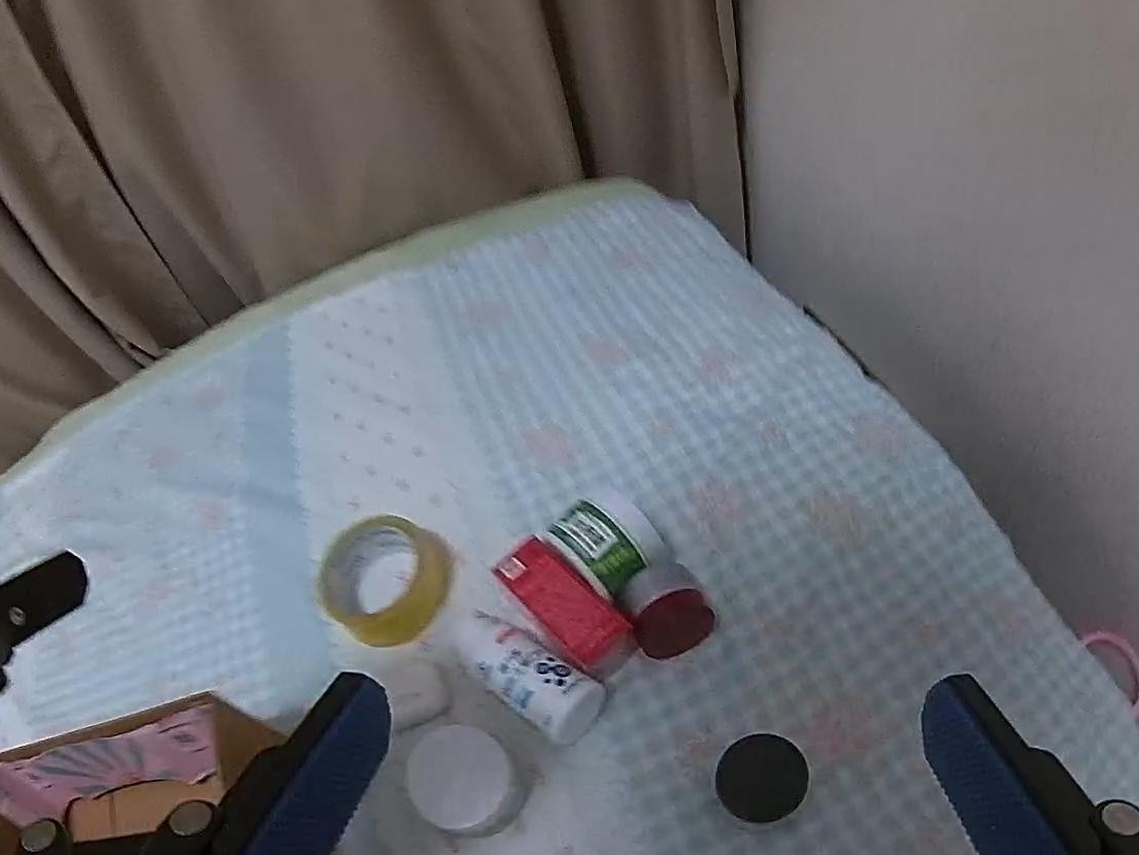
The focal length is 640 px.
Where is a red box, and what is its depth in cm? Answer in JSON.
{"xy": [584, 627], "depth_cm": 38.2}
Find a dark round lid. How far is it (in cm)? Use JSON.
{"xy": [762, 781], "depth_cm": 30.9}
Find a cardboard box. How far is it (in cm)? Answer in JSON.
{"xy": [235, 749], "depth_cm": 30.7}
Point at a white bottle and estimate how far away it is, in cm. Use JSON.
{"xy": [556, 697], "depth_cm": 35.4}
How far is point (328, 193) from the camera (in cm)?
66.8
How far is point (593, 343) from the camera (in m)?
0.58
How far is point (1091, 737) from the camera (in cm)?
32.4
